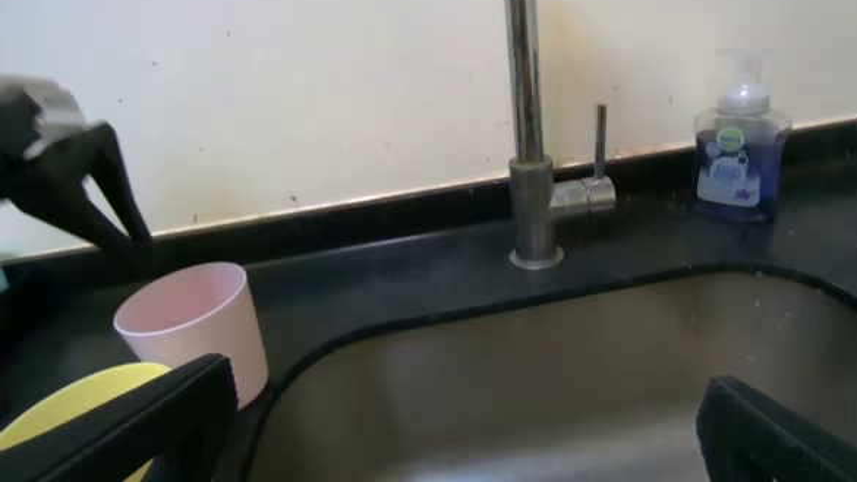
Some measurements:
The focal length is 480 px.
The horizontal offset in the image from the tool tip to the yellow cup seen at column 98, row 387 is 18.5 centimetres to the left.
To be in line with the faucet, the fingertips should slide 6.3 centimetres to the right.
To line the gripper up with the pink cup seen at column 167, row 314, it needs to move 20.5 centimetres to the left.
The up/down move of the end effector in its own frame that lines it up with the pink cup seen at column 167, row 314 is 13.2 centimetres down.
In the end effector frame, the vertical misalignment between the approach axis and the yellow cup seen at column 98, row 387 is 11.0 centimetres down.
